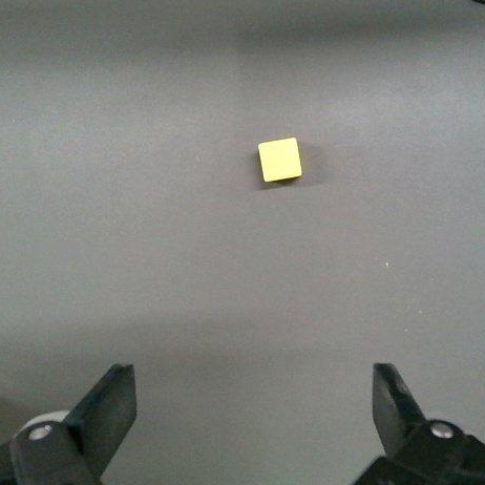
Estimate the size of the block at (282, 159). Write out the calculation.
Actual span ~ 5.0 cm
Endpoints: (261, 163), (300, 156)
Span in the image = sqrt((300 - 261)**2 + (163 - 156)**2) = 40 px
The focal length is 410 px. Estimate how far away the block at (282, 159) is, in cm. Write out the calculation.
Distance = focal length * actual span / span in the image = 410 * 5.0 / 40 = 51.2 cm
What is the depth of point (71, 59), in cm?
57.6
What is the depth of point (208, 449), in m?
0.64
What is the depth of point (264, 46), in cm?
55.3
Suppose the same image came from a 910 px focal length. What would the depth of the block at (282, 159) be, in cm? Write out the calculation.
Distance = focal length * actual span / span in the image = 910 * 5.0 / 40 = 113.8 cm
